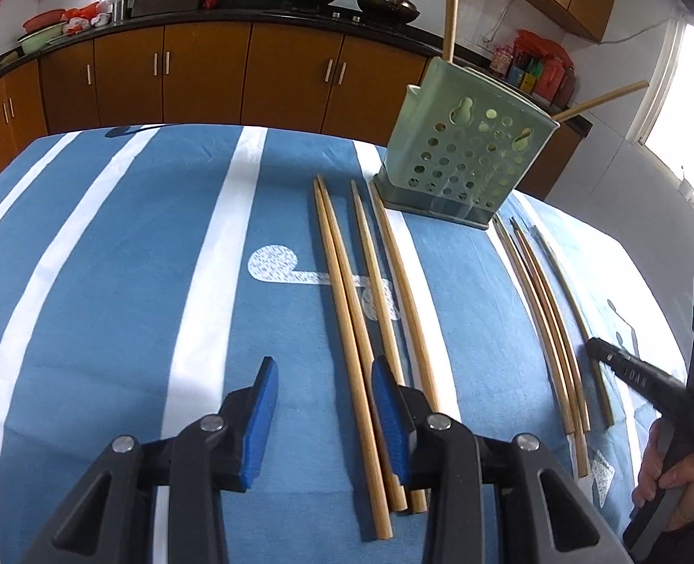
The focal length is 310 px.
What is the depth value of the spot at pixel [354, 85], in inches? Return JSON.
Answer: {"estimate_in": 45.4}
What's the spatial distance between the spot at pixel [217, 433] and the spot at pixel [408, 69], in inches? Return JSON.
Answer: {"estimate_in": 57.8}
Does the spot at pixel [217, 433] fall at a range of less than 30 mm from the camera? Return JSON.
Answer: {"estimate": false}
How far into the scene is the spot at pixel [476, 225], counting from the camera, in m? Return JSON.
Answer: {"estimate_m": 0.300}
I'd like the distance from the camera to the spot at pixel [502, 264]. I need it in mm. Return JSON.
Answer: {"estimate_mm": 275}
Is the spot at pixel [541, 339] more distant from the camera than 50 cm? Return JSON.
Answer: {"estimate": false}
